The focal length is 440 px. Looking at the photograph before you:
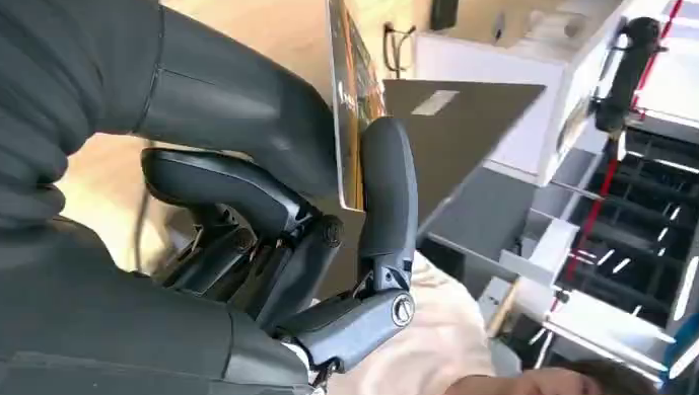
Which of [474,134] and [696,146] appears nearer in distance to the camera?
[474,134]

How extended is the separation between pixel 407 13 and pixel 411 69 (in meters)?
0.08

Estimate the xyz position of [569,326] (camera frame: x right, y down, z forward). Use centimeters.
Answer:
(258.1, 151.6, 493.7)

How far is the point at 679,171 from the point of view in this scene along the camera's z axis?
501.1 cm

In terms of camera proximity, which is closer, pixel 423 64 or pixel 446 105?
pixel 446 105

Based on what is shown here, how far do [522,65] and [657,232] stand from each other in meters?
5.70

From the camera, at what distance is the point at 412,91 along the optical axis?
21.92 inches

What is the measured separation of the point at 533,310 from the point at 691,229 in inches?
137.48

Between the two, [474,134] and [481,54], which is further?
[481,54]

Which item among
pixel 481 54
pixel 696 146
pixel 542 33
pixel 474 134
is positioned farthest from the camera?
pixel 696 146

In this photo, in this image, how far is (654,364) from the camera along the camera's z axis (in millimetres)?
4466

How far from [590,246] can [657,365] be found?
154.4 centimetres

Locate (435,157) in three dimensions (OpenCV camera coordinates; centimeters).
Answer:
(8.0, -3.7, 40.5)

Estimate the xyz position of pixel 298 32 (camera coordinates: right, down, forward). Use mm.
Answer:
(-57, -187, 509)

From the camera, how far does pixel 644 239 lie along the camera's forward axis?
5.15 metres

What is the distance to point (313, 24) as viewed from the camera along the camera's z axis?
52.5 cm

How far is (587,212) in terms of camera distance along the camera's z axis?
5.46m

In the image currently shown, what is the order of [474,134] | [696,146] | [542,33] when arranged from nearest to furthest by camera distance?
[474,134] < [542,33] < [696,146]

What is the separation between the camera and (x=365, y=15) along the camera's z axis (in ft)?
1.94

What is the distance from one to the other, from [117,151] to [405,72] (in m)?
0.45

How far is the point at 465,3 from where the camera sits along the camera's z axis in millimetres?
832

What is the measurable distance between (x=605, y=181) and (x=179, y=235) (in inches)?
235.29

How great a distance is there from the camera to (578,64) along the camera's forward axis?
0.59m
